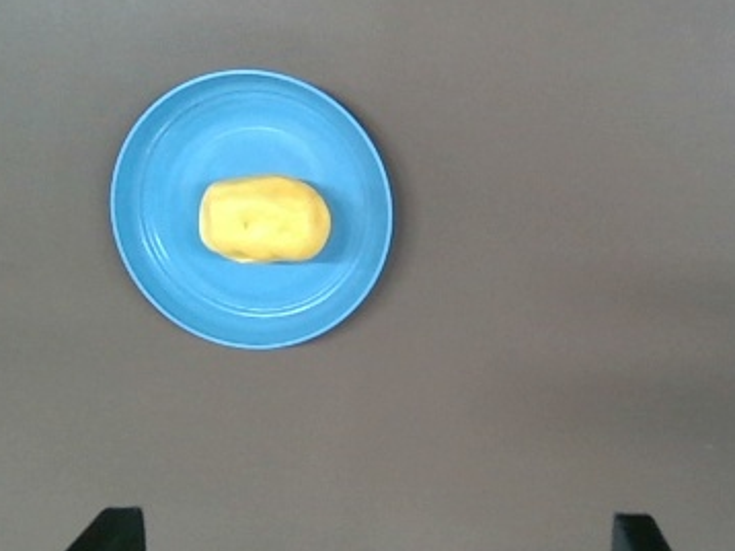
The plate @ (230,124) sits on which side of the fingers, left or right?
Left

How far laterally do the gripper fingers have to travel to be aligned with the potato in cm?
10.5 cm left

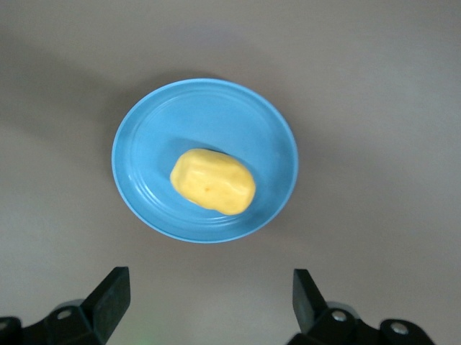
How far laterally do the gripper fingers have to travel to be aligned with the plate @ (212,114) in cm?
0.9 cm left

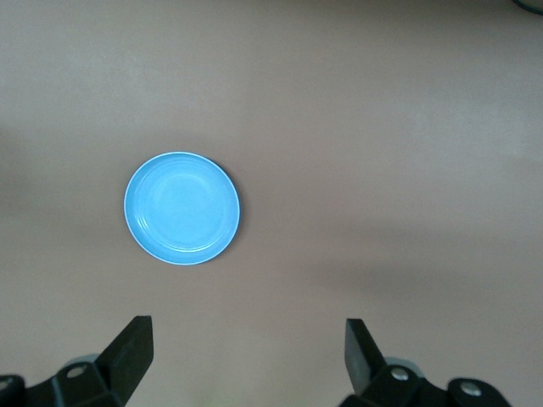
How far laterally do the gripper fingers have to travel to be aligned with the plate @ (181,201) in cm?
14.5 cm left

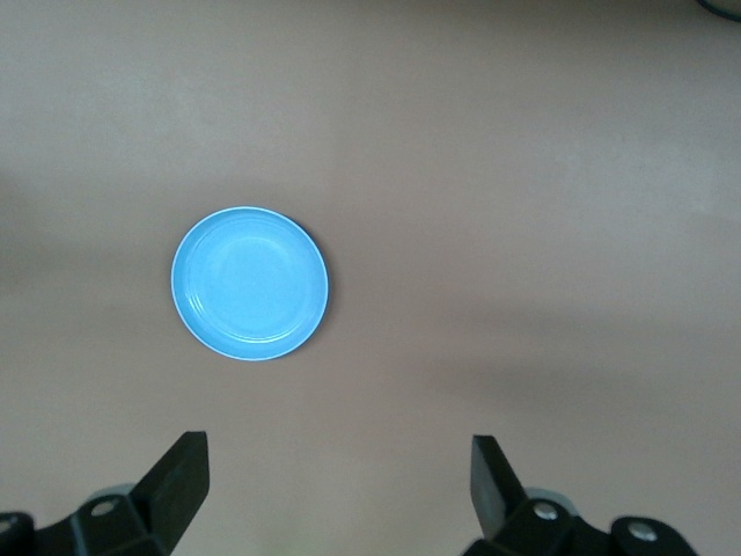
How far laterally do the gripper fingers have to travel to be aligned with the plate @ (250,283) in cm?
14.4 cm left

